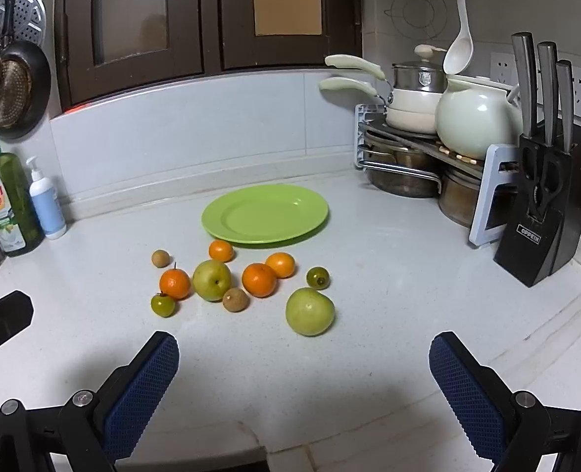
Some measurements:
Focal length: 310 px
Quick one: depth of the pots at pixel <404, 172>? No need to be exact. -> 21 inches
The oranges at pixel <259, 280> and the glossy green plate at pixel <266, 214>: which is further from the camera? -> the glossy green plate
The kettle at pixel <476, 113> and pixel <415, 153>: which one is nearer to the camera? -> the kettle at pixel <476, 113>
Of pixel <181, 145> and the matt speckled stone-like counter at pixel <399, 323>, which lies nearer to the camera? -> the matt speckled stone-like counter at pixel <399, 323>
